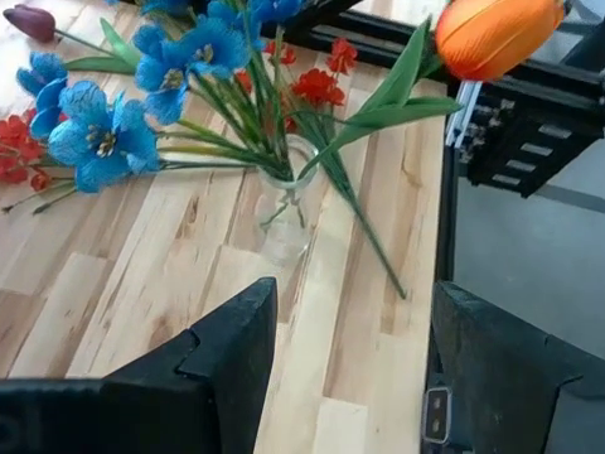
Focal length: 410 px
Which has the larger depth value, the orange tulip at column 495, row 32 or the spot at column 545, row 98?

The spot at column 545, row 98 lies farther out.

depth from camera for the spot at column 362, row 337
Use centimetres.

Estimated at 39.1 cm.

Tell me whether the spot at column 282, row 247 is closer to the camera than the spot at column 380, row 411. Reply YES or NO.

NO.

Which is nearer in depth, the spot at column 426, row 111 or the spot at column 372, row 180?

Looks like the spot at column 426, row 111.

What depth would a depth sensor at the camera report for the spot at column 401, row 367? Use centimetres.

Looks like 38.2 cm.

